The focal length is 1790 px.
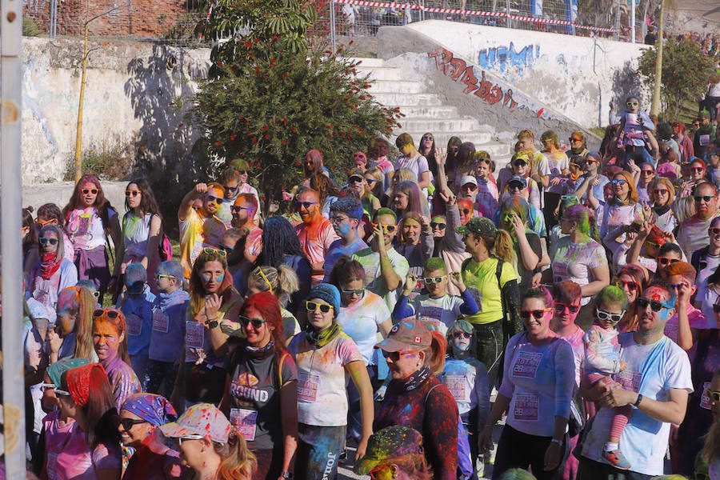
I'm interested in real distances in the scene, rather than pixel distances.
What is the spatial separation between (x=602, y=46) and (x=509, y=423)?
123 feet

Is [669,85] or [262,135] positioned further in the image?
[669,85]

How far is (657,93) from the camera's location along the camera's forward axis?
147 feet

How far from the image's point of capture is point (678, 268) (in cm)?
1206

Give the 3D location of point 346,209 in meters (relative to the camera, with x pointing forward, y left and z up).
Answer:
(14.48, 0.11, 0.25)

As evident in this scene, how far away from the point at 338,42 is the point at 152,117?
31.7 ft

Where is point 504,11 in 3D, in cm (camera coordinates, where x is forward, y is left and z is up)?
(4481, -362, 572)

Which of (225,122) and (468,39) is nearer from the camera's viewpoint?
(225,122)

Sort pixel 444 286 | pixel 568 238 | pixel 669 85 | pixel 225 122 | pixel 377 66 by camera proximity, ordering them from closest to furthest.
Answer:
pixel 444 286
pixel 568 238
pixel 225 122
pixel 377 66
pixel 669 85

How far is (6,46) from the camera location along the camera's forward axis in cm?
458

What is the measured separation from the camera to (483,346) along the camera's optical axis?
13039 millimetres

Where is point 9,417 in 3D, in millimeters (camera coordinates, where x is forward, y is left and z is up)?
(4770, 935, -472)

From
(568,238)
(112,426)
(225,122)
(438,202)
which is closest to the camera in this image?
(112,426)

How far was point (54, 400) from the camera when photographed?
360 inches

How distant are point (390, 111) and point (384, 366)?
1567cm

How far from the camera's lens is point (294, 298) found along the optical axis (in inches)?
540

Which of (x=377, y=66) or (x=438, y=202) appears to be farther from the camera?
(x=377, y=66)

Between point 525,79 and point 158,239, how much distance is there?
2755cm

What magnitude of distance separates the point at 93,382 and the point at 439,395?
1816 millimetres

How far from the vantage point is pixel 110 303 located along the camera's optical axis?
1906 centimetres

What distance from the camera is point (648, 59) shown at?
159 ft

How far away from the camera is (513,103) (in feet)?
120

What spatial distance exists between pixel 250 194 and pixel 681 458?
21.7ft
